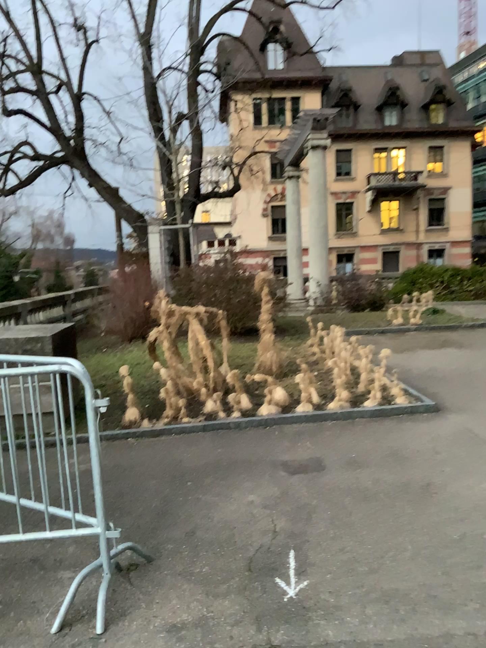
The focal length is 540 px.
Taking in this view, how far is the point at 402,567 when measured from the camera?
103 inches

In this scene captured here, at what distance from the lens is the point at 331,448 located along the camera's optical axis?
446 centimetres

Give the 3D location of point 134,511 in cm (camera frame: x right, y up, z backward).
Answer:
(-69, -124, -343)

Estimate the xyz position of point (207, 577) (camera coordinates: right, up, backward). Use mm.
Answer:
(-170, -1288, -2660)

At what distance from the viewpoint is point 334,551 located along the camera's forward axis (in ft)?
9.18

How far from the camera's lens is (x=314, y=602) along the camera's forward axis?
2.40 metres

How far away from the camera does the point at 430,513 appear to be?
3.12 m

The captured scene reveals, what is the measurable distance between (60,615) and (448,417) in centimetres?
378

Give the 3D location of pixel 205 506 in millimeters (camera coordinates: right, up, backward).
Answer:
(-237, -1218, -3457)

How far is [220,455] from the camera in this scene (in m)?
4.41

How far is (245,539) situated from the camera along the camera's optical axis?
3.01 meters

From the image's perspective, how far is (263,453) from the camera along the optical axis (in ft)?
14.5

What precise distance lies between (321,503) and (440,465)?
3.35 feet

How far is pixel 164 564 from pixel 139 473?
1363mm

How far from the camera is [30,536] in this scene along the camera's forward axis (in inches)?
98.4
